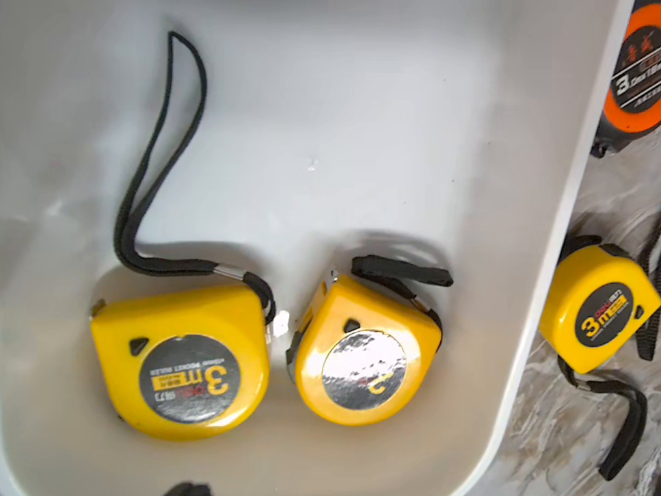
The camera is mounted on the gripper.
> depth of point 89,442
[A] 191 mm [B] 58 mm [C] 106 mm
A
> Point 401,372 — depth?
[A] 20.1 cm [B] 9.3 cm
A
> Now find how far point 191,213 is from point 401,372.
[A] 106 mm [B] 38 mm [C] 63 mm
A
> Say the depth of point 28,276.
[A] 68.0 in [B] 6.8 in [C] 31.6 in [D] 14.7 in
B
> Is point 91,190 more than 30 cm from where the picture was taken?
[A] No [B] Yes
A
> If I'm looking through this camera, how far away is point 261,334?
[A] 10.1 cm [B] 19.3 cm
B
